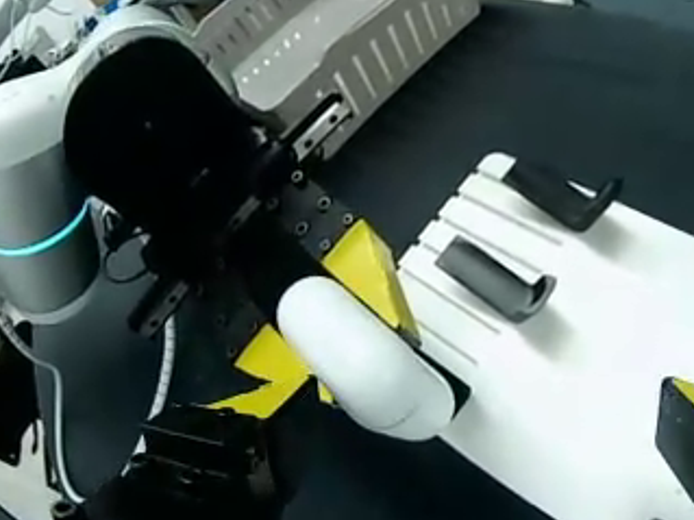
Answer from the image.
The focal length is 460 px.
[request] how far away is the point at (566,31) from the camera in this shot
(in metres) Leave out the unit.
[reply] 0.319
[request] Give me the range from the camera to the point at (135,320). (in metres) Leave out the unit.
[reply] 0.192
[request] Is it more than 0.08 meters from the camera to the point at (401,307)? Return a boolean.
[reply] True
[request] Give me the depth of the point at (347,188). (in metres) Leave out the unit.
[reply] 0.349
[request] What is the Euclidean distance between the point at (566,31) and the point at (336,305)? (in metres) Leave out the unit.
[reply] 0.336
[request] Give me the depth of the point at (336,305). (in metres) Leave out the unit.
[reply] 0.123
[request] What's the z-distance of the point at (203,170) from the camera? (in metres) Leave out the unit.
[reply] 0.190
